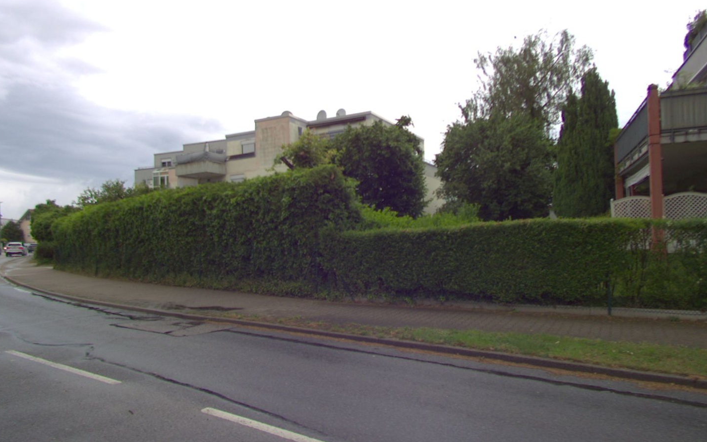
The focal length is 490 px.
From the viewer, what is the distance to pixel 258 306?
1124 cm

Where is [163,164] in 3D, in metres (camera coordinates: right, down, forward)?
(-27.04, -7.77, 69.54)

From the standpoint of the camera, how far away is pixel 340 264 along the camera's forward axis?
37.8ft

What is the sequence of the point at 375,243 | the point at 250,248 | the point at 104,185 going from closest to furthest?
the point at 375,243 < the point at 250,248 < the point at 104,185

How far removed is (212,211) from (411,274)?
7008mm

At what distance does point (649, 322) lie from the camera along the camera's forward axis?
8.33 meters

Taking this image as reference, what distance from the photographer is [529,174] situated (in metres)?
26.1

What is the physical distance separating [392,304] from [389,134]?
35.2 ft

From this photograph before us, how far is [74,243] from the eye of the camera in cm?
2446

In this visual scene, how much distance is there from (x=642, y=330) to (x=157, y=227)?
14487 millimetres

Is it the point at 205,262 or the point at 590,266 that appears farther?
the point at 205,262

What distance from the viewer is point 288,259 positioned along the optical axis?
42.5ft

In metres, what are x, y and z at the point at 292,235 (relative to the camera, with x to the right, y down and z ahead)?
(-1.57, 0.37, 12.66)

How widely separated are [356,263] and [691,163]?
436 inches

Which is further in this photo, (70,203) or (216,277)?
(70,203)

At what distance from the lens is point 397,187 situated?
74.7ft

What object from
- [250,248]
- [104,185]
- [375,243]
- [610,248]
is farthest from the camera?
[104,185]

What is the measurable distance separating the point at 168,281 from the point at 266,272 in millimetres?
4648

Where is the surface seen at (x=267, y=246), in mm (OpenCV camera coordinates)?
(-2352, 683, 13411)

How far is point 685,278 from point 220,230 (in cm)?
1141

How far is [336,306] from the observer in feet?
35.7

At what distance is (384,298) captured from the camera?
435 inches

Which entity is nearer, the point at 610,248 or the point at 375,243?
the point at 610,248
